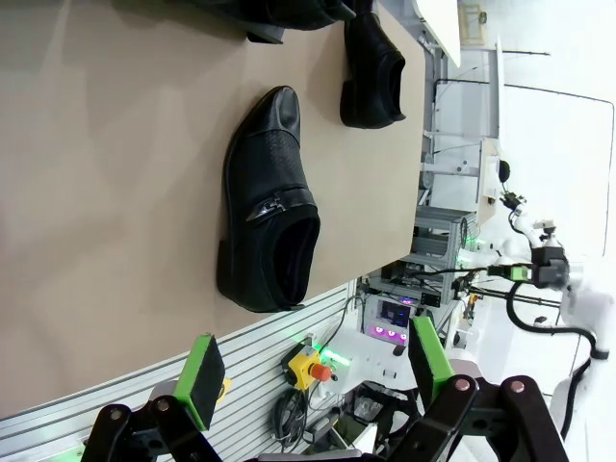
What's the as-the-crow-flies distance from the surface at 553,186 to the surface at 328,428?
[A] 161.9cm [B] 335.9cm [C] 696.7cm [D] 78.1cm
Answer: B
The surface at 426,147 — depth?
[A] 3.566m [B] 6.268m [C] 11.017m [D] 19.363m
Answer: A
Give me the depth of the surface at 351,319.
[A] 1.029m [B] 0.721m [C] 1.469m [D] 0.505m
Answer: A
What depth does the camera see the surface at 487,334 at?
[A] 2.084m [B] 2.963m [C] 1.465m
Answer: B
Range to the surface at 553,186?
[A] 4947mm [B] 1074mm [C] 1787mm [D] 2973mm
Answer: D
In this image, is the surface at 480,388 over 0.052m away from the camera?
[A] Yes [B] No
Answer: A
